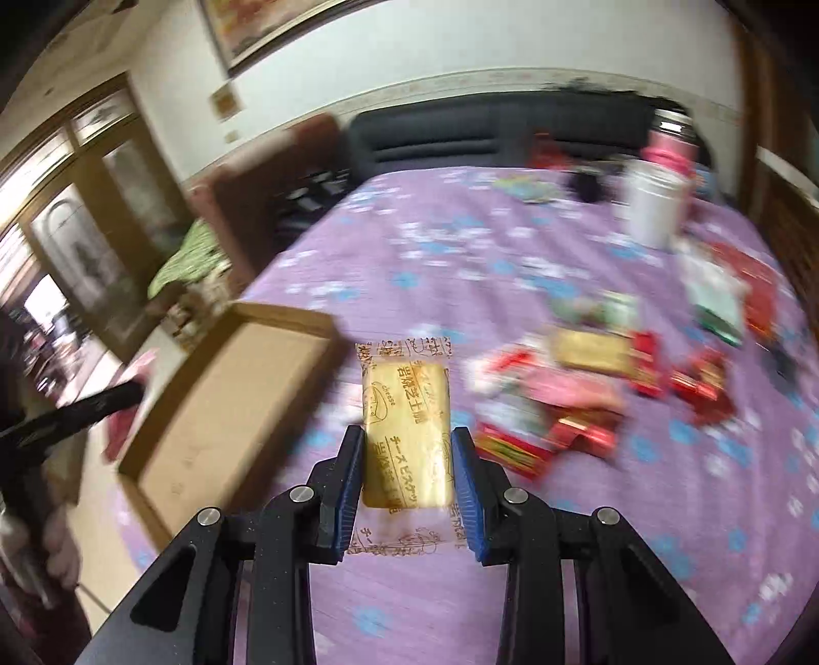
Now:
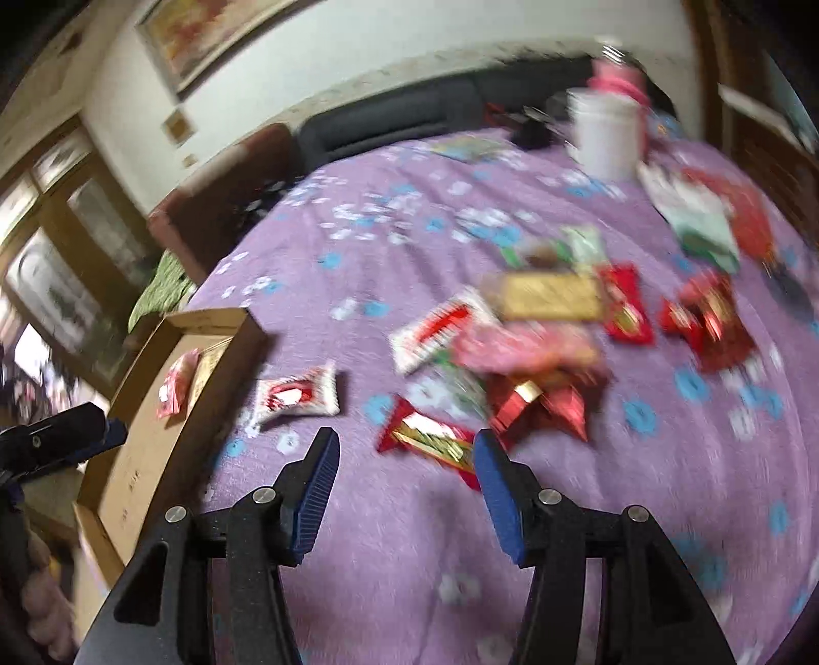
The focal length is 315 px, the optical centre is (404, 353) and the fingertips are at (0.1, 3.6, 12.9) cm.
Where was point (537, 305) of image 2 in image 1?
[584, 357]
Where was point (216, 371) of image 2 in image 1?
[299, 367]
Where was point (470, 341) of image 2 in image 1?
[532, 378]
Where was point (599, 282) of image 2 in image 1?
[631, 344]
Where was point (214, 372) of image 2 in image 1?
[297, 368]
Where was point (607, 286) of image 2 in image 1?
[636, 348]
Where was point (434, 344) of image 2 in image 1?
[505, 376]
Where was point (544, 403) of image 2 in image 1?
[584, 432]
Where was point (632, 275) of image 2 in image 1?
[655, 342]
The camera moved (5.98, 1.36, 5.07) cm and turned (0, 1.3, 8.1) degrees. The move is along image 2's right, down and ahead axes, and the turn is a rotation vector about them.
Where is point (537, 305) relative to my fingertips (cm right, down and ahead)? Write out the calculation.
Match in image 1: (584, 357)
Lens distortion: too large to triangulate
Depth ~ 19.1 cm
Right of the camera ~ 8.7 cm
Down from the camera ~ -3.1 cm
Offset = (right, down, depth) - fingertips = (8.7, -3.1, 19.1) - (0.1, 3.6, 12.9) = (8.6, -6.7, 6.2) cm
Between the fingers? no
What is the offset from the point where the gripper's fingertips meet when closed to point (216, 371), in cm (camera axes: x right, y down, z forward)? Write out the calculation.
Match in image 1: (299, 367)
Lens distortion: too large to triangulate
Depth ~ 22.5 cm
Right of the camera ~ -15.4 cm
Down from the camera ~ 1.5 cm
Offset = (right, down, depth) - fingertips = (-15.4, 1.5, 22.5) - (0.1, 3.6, 12.9) = (-15.5, -2.1, 9.6) cm
Between the fingers? no
